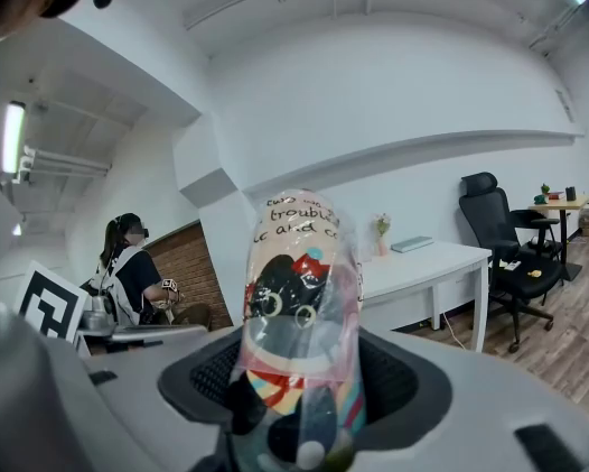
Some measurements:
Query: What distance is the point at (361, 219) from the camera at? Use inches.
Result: Relative to the camera, the point at (361, 219) sits at a depth of 48 in.
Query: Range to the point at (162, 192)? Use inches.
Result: The distance between the lens and the point at (162, 192) is 57 in.
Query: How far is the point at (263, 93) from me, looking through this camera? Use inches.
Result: The z-distance from the camera to the point at (263, 93) is 46 in.
